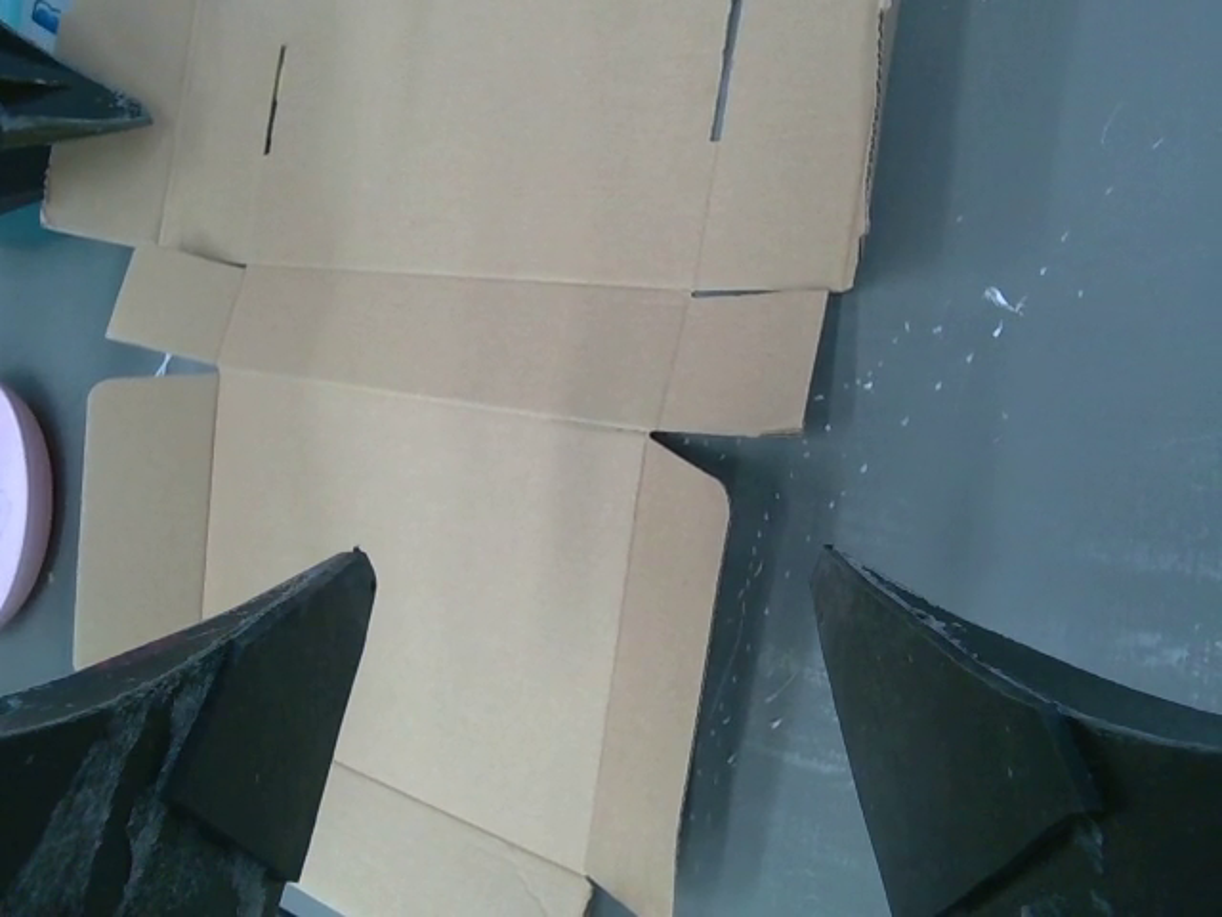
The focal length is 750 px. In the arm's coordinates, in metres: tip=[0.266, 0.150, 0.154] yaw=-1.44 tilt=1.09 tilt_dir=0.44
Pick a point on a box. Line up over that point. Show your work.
Box: pixel (468, 243)
Where the gripper would land: (790, 568)
Error right in the picture ≈ -0.147 m
Error up in the picture ≈ 0.152 m
Picture right, in the arm's axes = (cos(yaw), sin(yaw)) = (cos(-1.44), sin(-1.44)) = (0.130, -0.991)
Picture up, in the arm's axes = (-sin(yaw), cos(yaw)) = (0.991, 0.130)
Move = error right * picture right + error up * picture up = -0.147 * (0.130, -0.991) + 0.152 * (0.991, 0.130) = (0.132, 0.165) m
Goal = tip + move = (0.266, 0.150) + (0.132, 0.165) = (0.398, 0.315) m
Distance to move = sqrt(0.132^2 + 0.165^2) = 0.211 m
Lined up to begin with (within 0.02 m)? 0.211 >= 0.02, so no
